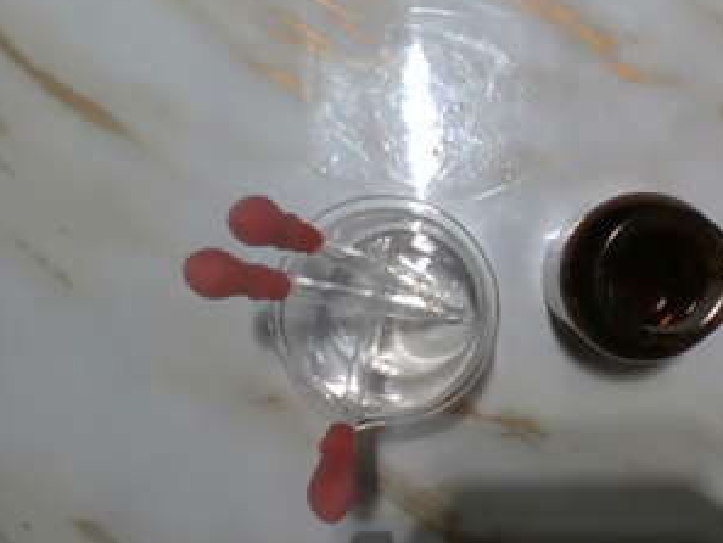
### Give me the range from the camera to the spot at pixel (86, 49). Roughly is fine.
44 cm

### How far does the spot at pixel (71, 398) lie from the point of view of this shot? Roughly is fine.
44 cm

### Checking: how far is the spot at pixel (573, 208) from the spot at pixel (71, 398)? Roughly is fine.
21 cm

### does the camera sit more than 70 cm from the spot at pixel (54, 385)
no

